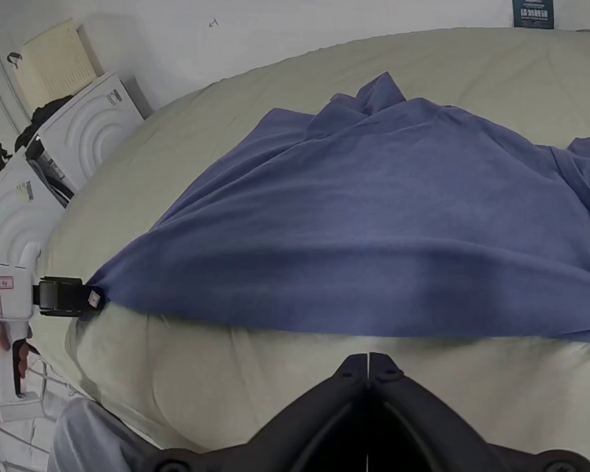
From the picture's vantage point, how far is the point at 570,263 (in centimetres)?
13.8

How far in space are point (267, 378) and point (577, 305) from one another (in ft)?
0.78

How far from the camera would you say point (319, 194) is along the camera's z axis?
0.898 ft

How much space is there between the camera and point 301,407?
7.3 cm

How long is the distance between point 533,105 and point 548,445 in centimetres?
41.4

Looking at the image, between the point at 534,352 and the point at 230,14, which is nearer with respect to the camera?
the point at 534,352

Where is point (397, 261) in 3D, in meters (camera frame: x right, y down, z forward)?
(0.075, 0.019, 0.198)

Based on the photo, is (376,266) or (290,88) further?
(290,88)

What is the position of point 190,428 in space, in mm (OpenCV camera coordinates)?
(-99, 160, 200)

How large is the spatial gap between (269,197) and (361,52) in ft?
2.12

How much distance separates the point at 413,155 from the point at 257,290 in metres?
0.20

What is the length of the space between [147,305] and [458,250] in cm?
31.6

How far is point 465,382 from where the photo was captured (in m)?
0.14

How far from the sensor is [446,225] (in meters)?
0.20

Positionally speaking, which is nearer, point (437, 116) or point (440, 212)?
point (440, 212)

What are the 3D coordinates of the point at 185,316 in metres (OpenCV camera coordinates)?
(-0.111, 0.077, 0.266)

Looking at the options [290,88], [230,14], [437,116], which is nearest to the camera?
[437,116]

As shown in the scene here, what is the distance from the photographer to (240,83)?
0.90 metres

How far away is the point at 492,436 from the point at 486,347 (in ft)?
0.20

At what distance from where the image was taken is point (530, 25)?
603mm

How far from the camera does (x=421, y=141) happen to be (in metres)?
0.28

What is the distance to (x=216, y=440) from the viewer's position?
0.19m

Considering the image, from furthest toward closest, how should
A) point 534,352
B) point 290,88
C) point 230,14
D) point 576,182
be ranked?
point 230,14
point 290,88
point 576,182
point 534,352
